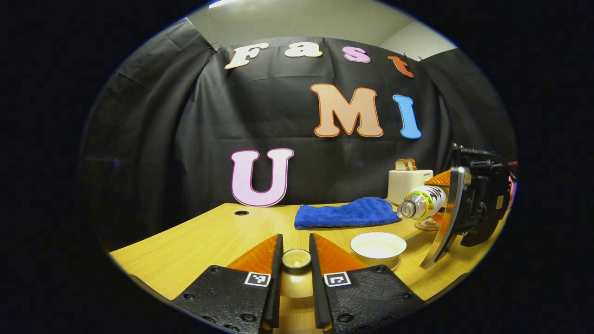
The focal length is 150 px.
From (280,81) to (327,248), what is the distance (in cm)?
78.5

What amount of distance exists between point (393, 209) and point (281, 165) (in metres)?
0.499

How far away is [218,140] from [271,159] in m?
0.279

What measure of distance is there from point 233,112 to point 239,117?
0.048 metres

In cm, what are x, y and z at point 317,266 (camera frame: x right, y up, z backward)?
(1.4, -7.2, -7.6)

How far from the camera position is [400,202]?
1.487ft

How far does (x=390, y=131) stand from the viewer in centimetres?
61.4

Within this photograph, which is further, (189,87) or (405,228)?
(189,87)

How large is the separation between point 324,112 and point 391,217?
53.6cm

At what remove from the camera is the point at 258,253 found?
0.313 feet

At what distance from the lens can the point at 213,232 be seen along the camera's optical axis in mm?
291

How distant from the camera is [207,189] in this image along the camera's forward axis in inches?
23.75

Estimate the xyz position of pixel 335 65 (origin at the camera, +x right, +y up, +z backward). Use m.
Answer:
(0.221, 0.647, -0.609)

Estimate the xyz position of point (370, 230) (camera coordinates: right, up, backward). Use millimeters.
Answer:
(182, -171, -302)

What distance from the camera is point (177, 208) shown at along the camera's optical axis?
0.506m

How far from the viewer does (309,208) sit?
18.31 inches

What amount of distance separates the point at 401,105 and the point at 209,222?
41.75 inches

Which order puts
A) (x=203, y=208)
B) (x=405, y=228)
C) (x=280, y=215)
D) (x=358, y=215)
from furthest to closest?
(x=203, y=208)
(x=280, y=215)
(x=358, y=215)
(x=405, y=228)

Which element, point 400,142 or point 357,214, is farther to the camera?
point 400,142

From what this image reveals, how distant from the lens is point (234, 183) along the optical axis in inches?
24.14

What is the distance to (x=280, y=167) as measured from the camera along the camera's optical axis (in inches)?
25.08

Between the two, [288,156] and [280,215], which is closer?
[280,215]

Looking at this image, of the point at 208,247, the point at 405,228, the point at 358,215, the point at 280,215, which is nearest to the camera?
the point at 208,247
